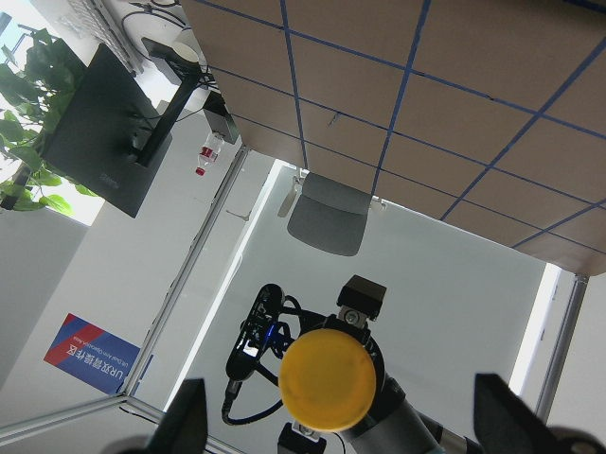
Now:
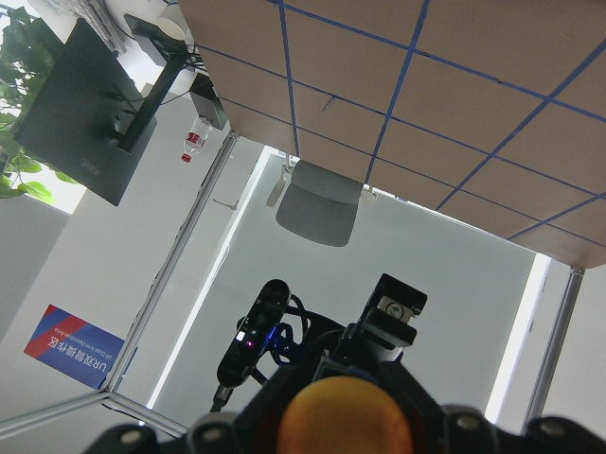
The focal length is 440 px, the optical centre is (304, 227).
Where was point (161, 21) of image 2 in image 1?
[176, 44]
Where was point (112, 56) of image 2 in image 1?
[130, 76]
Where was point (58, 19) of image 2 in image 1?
[80, 43]
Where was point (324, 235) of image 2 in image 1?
[334, 245]
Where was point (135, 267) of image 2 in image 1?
[151, 276]
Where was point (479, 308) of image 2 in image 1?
[490, 317]
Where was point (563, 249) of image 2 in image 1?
[566, 257]
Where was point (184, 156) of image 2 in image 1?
[198, 170]
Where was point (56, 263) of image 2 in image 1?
[75, 273]
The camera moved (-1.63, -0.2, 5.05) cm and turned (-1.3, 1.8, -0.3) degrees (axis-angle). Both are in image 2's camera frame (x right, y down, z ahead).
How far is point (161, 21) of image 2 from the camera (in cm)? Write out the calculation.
Match in image 1: (176, 44)
Lens distortion: small
Without the rotation = (176, 44) rotated by (1.3, -1.8, 0.3) degrees = (161, 30)
Parallax in y = 30 - 21 = 9 px, too small to triangulate
Depth ~ 98.4 cm
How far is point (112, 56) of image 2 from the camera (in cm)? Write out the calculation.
Match in image 1: (130, 76)
Lens distortion: small
Without the rotation = (130, 76) rotated by (1.3, -1.8, 0.3) degrees = (113, 62)
Parallax in y = 62 - 56 = 6 px, too small to triangulate
Depth ~ 110.9 cm
